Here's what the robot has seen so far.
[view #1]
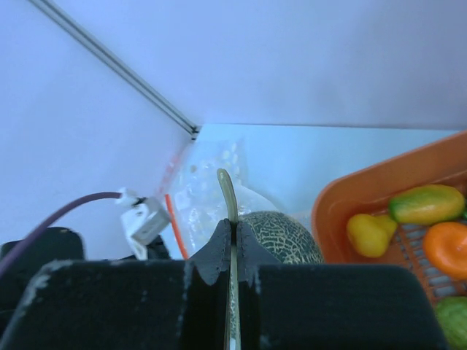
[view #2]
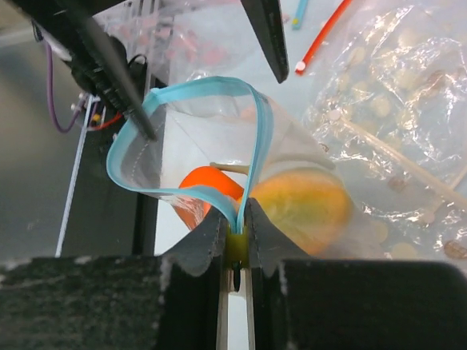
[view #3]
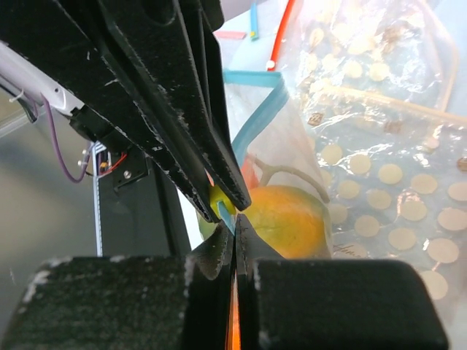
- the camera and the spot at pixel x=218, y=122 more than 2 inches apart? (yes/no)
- yes
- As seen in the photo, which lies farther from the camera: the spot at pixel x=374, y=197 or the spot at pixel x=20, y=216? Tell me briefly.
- The spot at pixel x=20, y=216 lies farther out.
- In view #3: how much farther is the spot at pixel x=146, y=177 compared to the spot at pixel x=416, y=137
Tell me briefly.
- Looks like 4.6 inches.
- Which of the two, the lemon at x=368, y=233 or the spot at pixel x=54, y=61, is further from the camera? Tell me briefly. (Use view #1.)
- The spot at pixel x=54, y=61 is the farther one.
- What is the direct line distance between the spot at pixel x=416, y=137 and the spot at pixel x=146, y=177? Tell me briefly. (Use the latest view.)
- Approximately 17.5 inches.
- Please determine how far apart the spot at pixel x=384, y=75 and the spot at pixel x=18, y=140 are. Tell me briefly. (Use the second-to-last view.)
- Somewhere around 26.4 inches.
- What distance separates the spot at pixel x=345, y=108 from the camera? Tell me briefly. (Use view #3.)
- 17.5 inches from the camera.
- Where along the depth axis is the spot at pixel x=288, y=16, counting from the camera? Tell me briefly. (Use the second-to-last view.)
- Around 25.5 inches.
